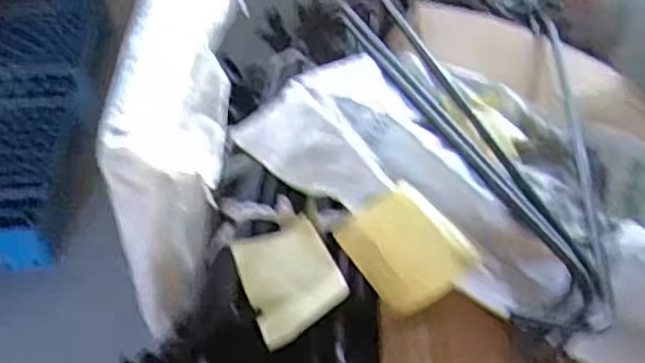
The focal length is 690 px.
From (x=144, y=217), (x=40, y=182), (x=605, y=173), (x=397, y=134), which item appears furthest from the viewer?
(x=40, y=182)

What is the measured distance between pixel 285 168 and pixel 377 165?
0.125 m

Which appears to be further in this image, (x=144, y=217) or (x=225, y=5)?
(x=225, y=5)

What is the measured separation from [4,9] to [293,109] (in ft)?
5.347

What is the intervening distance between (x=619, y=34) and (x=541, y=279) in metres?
1.147

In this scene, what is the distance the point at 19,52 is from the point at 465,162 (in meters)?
1.548

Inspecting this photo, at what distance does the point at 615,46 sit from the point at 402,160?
106.7cm

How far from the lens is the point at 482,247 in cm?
97.7

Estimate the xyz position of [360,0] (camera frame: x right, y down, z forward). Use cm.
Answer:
(8.2, -39.2, 149.2)

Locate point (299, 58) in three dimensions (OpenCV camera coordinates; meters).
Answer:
(-0.049, -0.262, 1.467)

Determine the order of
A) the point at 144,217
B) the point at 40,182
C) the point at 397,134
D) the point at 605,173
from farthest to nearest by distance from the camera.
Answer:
the point at 40,182 → the point at 605,173 → the point at 397,134 → the point at 144,217

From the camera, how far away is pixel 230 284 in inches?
41.51

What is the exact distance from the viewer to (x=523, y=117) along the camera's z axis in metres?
1.111

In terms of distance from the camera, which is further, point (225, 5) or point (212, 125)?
point (225, 5)

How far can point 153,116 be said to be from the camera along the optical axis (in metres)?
0.986

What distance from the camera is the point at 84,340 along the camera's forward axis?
1.612 metres

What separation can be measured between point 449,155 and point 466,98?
6.65 inches

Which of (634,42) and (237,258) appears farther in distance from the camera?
(634,42)

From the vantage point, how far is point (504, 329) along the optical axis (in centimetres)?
85.5

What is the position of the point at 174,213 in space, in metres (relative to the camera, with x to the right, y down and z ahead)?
(-0.205, 0.045, 0.951)

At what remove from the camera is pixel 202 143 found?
97.9 centimetres

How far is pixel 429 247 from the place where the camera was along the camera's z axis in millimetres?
880

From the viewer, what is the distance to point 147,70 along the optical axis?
1.024 m
